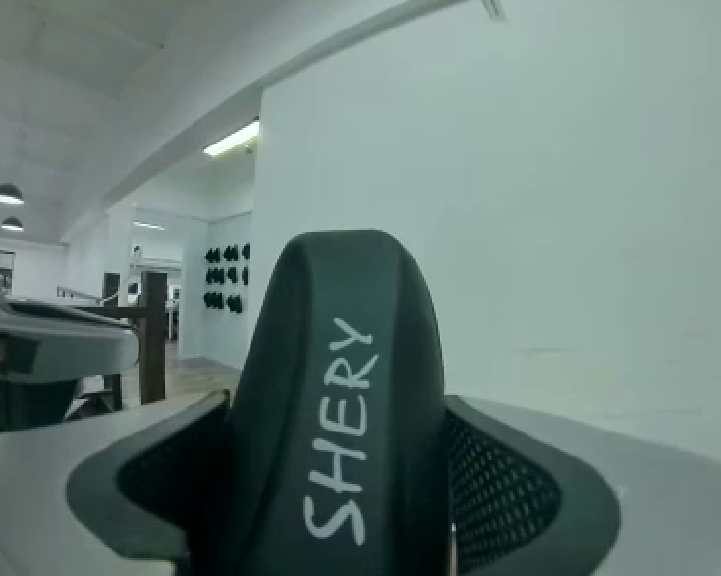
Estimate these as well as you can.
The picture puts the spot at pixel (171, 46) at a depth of 1.73 m.
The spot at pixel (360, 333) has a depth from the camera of 0.09 m.
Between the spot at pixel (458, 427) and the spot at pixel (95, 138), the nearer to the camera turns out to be the spot at pixel (458, 427).
